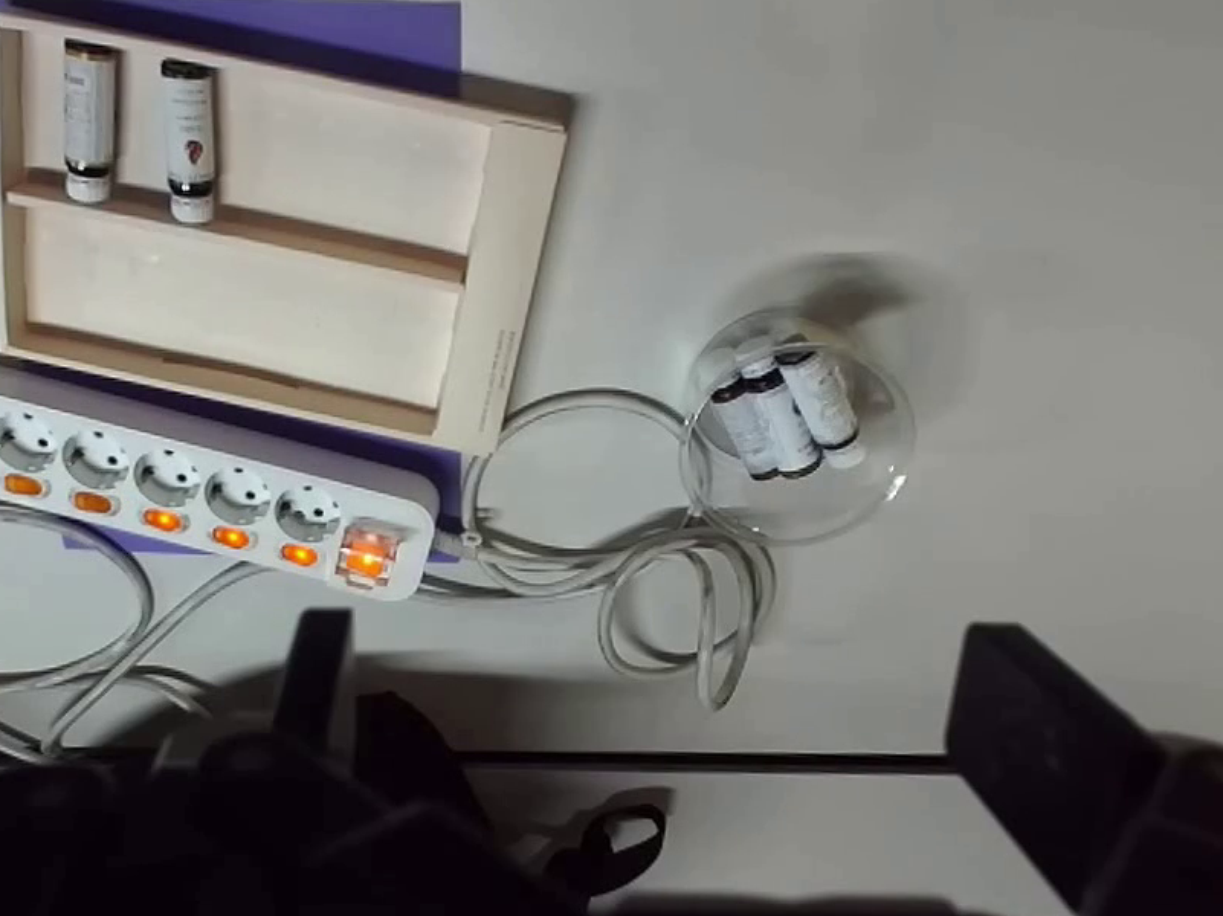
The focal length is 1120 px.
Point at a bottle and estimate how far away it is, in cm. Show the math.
Pixel: (87, 57)
Endpoints: (87, 202), (90, 45)
Apparent size = √((90 - 87)² + (202 - 45)²) = 157 px
Real size ≈ 8.0 cm
Depth = focal length · real size / apparent size = 1120 · 8.0 / 157 = 57.1 cm
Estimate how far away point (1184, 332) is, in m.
0.625
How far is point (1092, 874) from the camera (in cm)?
12.9
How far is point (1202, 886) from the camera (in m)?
0.091
